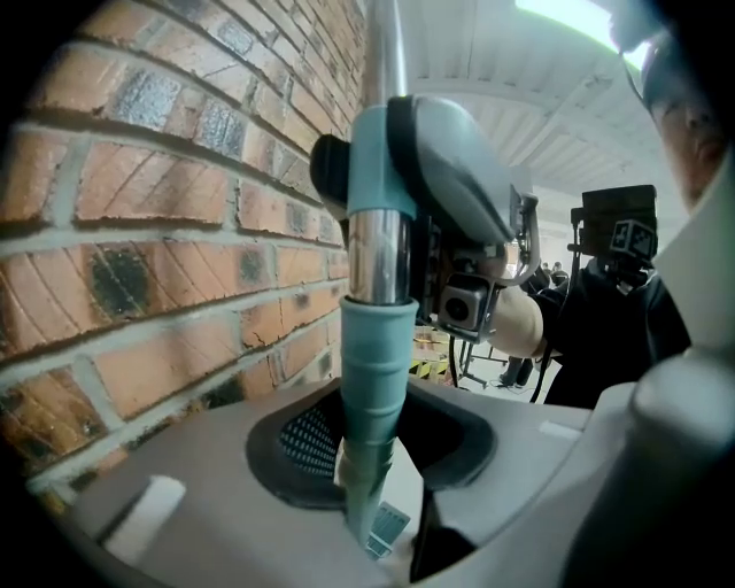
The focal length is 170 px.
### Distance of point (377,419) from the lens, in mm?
74 mm

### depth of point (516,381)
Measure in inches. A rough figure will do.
64 in

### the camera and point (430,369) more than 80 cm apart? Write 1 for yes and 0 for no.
1

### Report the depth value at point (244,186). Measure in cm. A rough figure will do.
13 cm

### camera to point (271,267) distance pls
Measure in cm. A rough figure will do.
18 cm

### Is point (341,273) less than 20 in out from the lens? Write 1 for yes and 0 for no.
1

